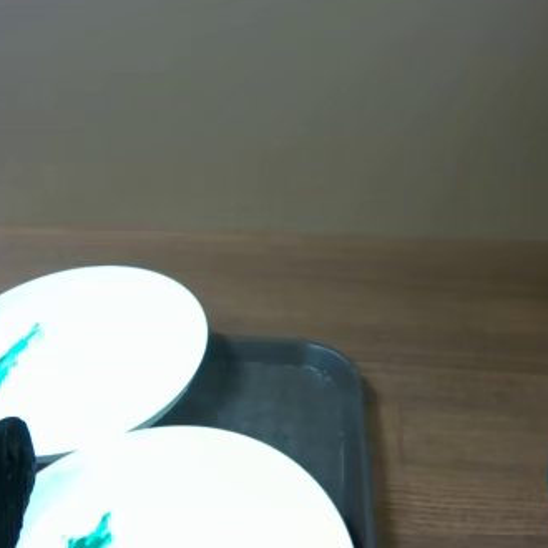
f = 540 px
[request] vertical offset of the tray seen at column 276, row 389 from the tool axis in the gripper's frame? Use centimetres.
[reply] Down by 18.1 cm.
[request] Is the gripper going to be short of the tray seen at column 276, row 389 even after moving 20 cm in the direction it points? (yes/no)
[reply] Yes.
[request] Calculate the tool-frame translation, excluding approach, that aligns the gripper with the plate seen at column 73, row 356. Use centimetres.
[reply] Left by 16.7 cm, then down by 17.2 cm.
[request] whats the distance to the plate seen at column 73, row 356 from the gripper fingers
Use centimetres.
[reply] About 35.4 cm.
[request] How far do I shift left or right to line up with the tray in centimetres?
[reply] Left by 1.3 cm.
